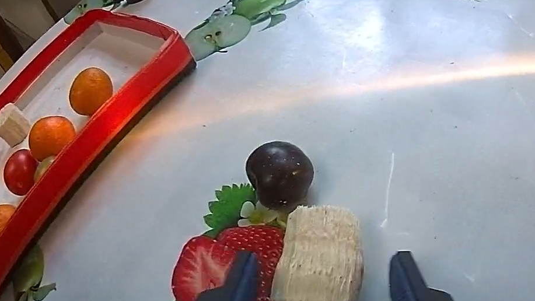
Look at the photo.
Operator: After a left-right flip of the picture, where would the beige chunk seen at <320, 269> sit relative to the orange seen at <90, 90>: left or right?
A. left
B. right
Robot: A
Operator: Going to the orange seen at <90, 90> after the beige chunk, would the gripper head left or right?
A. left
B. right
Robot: A
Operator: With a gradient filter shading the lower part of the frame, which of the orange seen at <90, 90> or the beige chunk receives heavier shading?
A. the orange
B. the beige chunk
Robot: B
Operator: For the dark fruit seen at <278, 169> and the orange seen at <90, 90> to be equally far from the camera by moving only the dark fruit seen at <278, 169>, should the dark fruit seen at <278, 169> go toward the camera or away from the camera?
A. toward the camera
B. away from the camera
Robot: B
